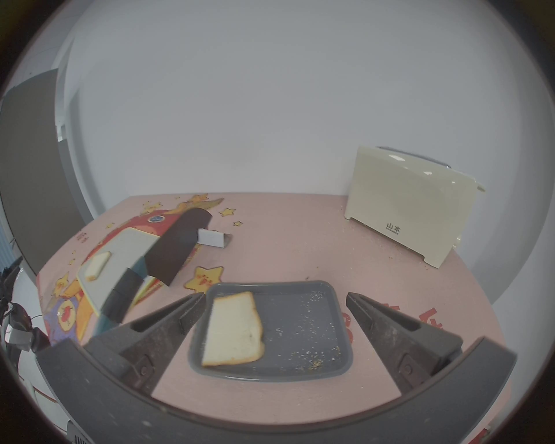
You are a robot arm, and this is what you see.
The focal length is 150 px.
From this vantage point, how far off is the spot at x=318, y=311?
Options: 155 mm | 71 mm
155 mm

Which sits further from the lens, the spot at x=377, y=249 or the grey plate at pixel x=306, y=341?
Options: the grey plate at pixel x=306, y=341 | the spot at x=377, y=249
the spot at x=377, y=249

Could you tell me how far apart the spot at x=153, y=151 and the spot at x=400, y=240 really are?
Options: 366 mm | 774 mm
774 mm

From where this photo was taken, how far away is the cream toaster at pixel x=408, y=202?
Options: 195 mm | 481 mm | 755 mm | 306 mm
195 mm

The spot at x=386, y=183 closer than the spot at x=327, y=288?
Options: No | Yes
No

